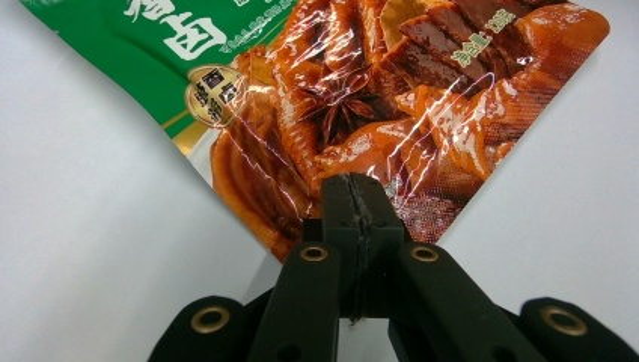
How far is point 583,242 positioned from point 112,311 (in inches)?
6.41

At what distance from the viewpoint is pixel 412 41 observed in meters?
0.131

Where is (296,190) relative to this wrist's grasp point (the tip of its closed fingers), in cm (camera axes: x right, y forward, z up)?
(-1.8, 0.1, 0.4)

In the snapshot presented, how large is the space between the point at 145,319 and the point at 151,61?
9.6 centimetres

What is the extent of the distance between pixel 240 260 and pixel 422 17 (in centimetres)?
12.1

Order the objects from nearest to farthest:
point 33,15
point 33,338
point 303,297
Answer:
point 303,297 → point 33,338 → point 33,15

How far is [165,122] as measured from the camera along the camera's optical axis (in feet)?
0.394

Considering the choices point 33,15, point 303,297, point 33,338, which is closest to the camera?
point 303,297

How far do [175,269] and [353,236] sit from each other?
0.069 m

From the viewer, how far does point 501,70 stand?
0.129m

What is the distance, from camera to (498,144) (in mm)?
121

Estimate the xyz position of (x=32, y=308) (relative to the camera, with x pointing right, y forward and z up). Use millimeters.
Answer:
(-94, 106, -42)

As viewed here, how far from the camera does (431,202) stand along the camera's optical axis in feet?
0.375

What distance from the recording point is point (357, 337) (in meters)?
0.102

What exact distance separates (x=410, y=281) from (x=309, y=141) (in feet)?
0.216

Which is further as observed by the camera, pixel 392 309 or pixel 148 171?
pixel 148 171

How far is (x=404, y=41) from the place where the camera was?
5.15 inches

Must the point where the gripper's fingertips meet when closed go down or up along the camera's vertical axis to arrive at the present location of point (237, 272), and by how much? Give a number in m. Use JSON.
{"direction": "down", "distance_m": 0.023}

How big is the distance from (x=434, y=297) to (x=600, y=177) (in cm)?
11.1

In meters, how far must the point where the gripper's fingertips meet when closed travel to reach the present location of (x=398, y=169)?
0.022

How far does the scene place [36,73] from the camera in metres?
0.140

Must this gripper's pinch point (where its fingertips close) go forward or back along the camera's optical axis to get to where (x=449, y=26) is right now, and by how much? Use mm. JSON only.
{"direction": "forward", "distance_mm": 22}

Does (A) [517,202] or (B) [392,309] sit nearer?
(B) [392,309]

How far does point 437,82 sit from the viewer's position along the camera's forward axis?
125 mm

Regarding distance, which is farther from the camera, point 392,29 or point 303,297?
point 392,29

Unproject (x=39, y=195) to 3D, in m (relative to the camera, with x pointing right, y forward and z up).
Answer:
(-0.104, 0.120, -0.005)

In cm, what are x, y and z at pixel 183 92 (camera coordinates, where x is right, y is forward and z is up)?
(-5.2, 12.3, 3.3)
